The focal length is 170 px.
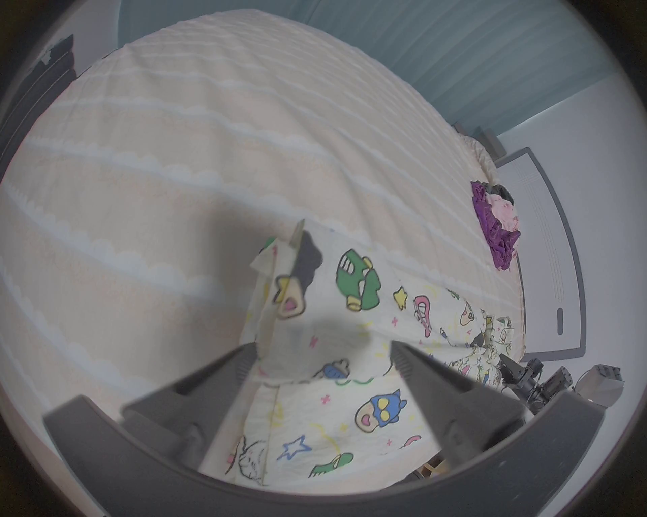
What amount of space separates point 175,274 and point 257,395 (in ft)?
0.31

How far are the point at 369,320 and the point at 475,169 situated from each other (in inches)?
41.57

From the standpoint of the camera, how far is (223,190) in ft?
0.40

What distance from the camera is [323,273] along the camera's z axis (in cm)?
10.9

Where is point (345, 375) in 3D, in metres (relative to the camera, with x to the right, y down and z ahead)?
(0.015, 0.080, 0.106)

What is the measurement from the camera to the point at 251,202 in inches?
5.09

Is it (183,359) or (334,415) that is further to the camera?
(334,415)

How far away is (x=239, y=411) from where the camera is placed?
0.09 m

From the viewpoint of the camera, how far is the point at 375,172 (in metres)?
0.21

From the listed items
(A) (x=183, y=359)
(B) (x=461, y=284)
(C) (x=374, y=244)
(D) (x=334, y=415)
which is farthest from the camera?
(B) (x=461, y=284)

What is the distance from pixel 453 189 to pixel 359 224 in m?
0.38

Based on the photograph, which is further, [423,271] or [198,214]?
[423,271]

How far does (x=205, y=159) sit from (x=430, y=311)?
289mm

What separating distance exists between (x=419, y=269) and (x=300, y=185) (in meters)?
0.17

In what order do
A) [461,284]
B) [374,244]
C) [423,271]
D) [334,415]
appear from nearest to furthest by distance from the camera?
[334,415] < [374,244] < [423,271] < [461,284]

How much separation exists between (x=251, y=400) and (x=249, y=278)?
8.2 centimetres

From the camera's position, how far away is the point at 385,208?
20.1 centimetres

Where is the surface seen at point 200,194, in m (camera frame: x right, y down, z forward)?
(-0.093, -0.049, 0.112)

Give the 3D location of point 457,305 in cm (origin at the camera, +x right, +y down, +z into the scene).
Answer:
(21.7, 7.5, 23.4)

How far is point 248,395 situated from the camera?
90mm

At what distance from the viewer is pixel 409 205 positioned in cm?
23.1

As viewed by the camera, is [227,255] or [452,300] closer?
[227,255]

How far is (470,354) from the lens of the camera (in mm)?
206
